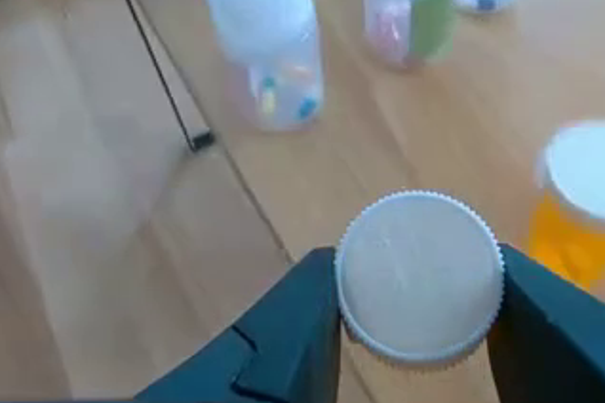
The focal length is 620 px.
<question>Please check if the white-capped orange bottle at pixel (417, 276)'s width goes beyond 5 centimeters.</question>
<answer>no</answer>
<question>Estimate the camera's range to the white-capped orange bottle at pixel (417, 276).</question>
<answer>9.0 centimeters</answer>
